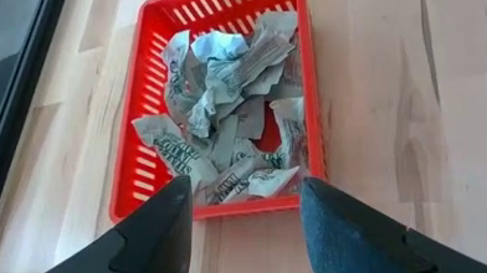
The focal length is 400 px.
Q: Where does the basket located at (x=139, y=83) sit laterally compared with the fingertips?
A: About 5.5 cm left, I think.
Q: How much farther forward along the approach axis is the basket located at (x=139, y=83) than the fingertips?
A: The basket located at (x=139, y=83): 14.5 cm.
